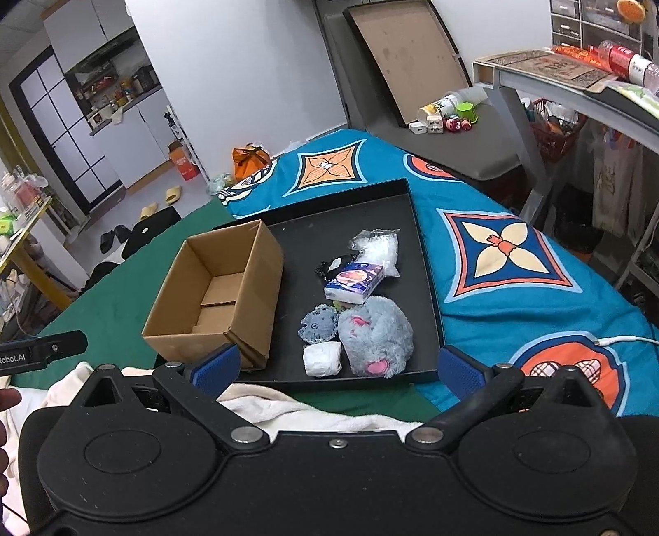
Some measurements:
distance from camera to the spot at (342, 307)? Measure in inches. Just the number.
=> 15.0
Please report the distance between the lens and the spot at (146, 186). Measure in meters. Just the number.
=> 2.302
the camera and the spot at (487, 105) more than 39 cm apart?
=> Yes
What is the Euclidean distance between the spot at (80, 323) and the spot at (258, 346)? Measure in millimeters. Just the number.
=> 625
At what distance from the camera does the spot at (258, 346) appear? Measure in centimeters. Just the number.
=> 34.7
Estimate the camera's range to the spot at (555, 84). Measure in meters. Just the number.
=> 0.260
